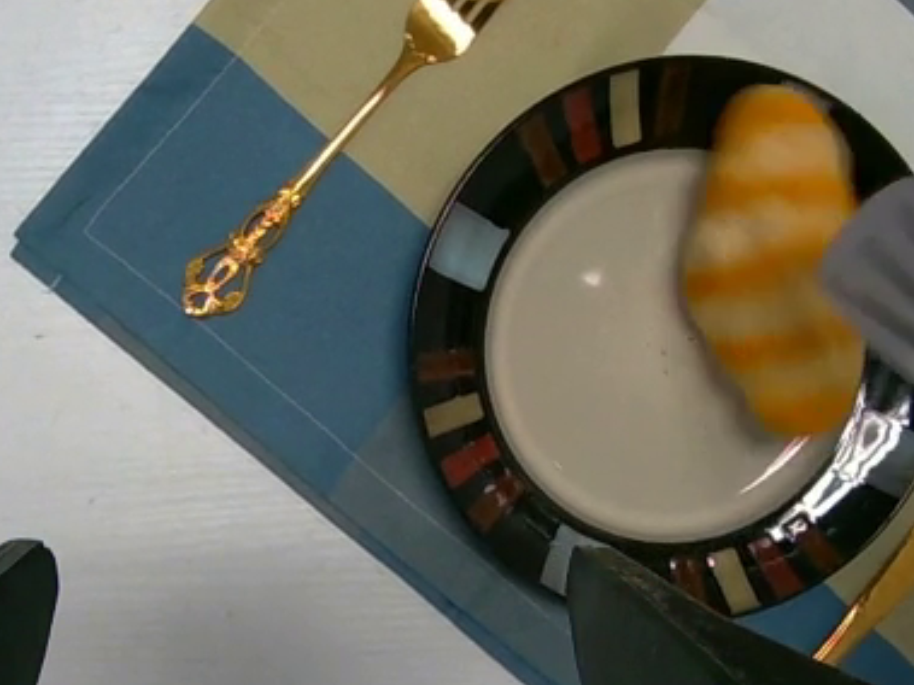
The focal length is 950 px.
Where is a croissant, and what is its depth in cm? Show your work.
Pixel: (768, 261)
Edge pixels: (758, 85), (779, 437)
Size in pixels = sqrt((779 - 758)^2 + (437 - 85)^2) = 353 px
True size: about 13.6 cm
Distance = focal length * true size / size in pixels = 950 * 13.6 / 353 = 36.6 cm
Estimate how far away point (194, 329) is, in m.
0.382
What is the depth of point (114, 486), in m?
0.387
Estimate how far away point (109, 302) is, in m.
0.379
